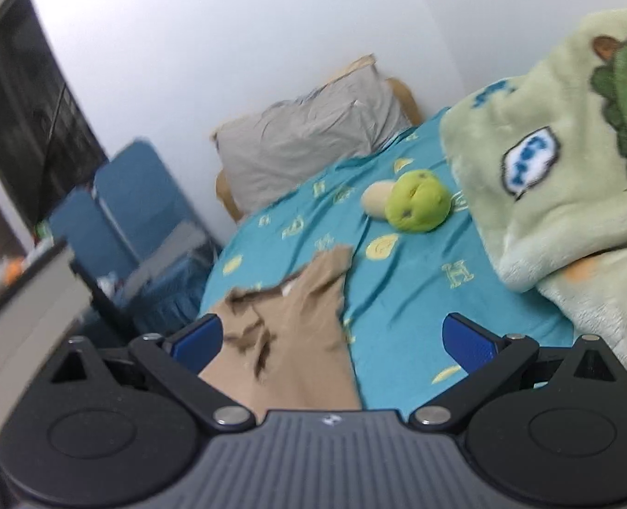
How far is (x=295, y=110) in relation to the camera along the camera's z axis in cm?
116.2

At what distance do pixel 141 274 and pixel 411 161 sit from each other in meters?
1.10

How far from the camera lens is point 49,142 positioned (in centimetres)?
139.7

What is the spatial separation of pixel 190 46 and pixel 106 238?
0.97m

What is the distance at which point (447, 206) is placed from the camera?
591 mm

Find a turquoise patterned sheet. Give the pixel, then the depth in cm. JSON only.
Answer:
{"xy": [401, 290], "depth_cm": 49.4}

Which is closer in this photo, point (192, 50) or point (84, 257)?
point (192, 50)

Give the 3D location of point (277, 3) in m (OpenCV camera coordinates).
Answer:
(-0.157, -0.972, 1.073)

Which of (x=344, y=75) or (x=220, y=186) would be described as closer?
(x=344, y=75)

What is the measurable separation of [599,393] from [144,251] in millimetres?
1688

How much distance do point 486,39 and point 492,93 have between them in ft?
2.59

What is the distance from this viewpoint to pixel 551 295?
24.8 cm

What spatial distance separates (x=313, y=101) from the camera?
3.793 feet

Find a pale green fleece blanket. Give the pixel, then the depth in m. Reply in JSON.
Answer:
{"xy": [605, 189], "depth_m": 0.202}

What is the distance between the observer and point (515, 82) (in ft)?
1.09

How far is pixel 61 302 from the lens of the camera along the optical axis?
29.28 inches

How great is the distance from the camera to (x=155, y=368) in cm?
7.3

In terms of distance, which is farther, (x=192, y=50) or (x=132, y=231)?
(x=132, y=231)

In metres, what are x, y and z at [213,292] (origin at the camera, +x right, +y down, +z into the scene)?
(-0.264, 0.101, 0.875)
